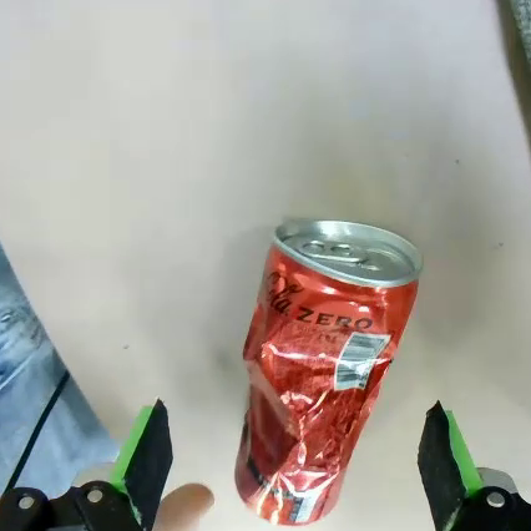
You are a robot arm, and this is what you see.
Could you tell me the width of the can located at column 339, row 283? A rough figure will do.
49 mm.
